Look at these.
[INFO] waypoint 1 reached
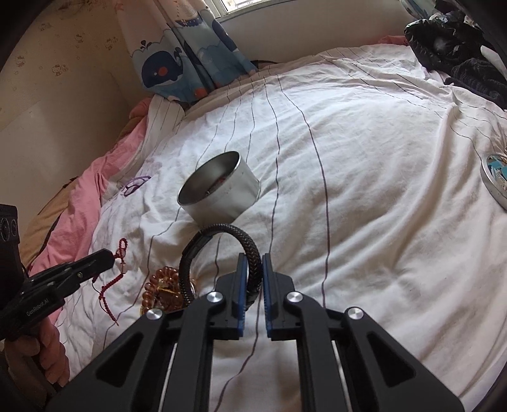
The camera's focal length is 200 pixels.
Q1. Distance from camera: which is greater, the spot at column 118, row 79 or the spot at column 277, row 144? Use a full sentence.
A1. Of the spot at column 118, row 79 and the spot at column 277, row 144, the more remote from the camera is the spot at column 118, row 79.

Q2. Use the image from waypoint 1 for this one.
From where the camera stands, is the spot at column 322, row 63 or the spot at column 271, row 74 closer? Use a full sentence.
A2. Out of the spot at column 322, row 63 and the spot at column 271, row 74, closest to the camera is the spot at column 322, row 63.

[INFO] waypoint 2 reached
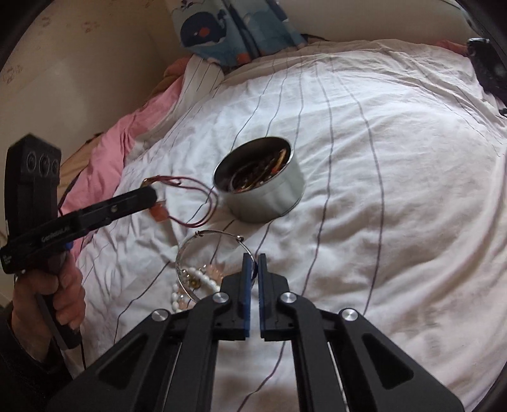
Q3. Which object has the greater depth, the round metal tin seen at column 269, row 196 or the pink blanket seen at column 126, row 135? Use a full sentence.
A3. Of the round metal tin seen at column 269, row 196 and the pink blanket seen at column 126, row 135, the camera is farther from the pink blanket.

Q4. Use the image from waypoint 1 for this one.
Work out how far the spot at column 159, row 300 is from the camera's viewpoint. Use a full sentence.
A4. The distance from the camera to the spot at column 159, row 300 is 0.173 m.

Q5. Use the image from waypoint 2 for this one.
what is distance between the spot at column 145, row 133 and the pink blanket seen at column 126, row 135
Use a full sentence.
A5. The vector from the spot at column 145, row 133 to the pink blanket seen at column 126, row 135 has a length of 0.063 m.

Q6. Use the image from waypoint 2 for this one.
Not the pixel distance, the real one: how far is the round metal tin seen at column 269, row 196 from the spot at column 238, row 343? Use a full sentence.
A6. The 3D distance between the round metal tin seen at column 269, row 196 and the spot at column 238, row 343 comes to 0.128 m.

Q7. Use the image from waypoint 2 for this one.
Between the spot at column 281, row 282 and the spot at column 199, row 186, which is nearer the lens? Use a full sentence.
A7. Of the spot at column 281, row 282 and the spot at column 199, row 186, the one nearer the lens is the spot at column 281, row 282.

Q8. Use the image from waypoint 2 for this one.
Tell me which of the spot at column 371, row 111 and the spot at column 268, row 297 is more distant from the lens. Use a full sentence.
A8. As for the spot at column 371, row 111 and the spot at column 268, row 297, the farther away is the spot at column 371, row 111.

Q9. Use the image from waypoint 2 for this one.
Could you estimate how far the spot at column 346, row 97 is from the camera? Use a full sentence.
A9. The range from the camera to the spot at column 346, row 97 is 0.308 m.

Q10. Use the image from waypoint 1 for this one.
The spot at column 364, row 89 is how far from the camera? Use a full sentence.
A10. The distance from the camera to the spot at column 364, row 89 is 0.367 m.

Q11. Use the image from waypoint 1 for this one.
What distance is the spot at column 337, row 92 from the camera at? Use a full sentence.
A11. As far as I can tell, the spot at column 337, row 92 is 0.394 m from the camera.

